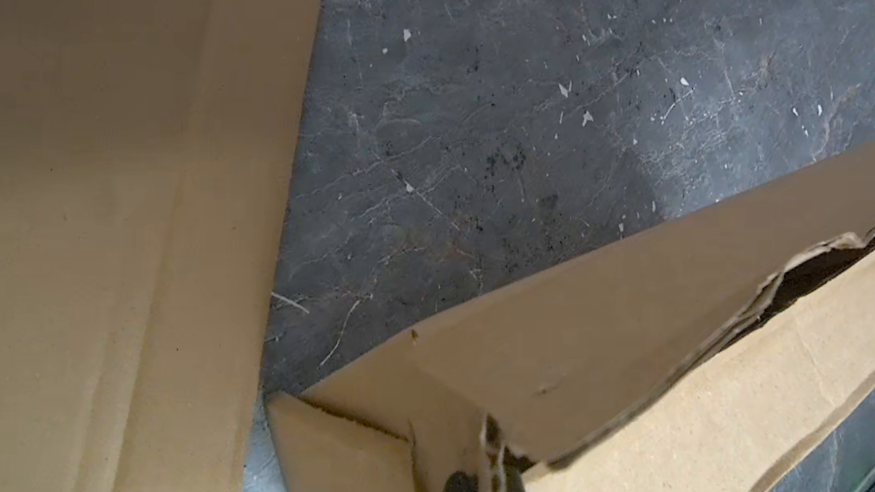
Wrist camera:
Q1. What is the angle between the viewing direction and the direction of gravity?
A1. 28 degrees

